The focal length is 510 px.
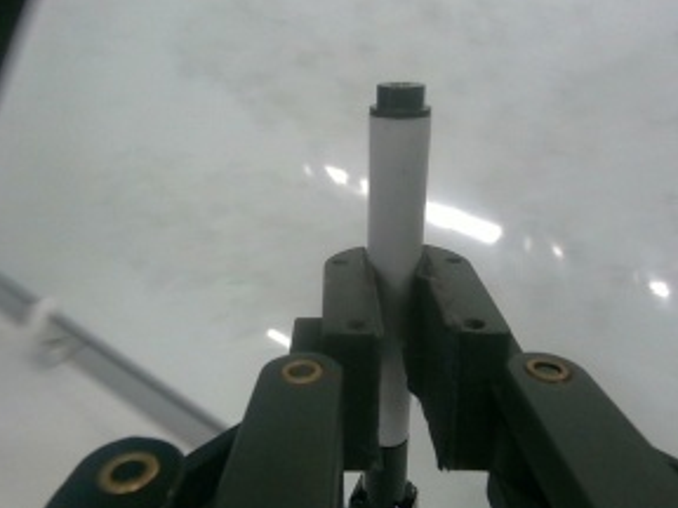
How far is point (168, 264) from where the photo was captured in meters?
0.243

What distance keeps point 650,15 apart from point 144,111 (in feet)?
0.737

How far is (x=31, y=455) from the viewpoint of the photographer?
0.809 ft

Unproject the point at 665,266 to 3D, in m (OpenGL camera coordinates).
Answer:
(0.103, -0.004, -0.158)

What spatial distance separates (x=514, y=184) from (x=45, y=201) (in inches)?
9.82

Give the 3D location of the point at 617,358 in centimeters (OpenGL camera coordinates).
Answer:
(8.9, -3.3, -16.0)

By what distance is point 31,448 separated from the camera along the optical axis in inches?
9.81

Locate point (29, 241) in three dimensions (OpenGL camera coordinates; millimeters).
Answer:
(-173, 7, -288)

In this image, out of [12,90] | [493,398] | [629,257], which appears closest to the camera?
[493,398]

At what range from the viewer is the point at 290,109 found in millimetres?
226

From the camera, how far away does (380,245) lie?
0.310 feet

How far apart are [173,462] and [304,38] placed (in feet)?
0.683

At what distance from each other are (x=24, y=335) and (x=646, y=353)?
12.40 inches

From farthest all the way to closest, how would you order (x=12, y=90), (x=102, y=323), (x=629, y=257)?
(x=12, y=90), (x=102, y=323), (x=629, y=257)

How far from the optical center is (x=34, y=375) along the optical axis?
0.280 m

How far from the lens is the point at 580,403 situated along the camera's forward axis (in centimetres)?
6.4

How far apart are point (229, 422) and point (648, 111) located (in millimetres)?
196

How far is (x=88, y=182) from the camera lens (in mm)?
274

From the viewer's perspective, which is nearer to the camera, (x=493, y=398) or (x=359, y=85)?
(x=493, y=398)

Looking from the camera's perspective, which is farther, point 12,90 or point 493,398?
point 12,90

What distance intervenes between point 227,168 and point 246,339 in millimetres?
79

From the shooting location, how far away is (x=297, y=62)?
228 mm

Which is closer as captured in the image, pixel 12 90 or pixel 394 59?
pixel 394 59
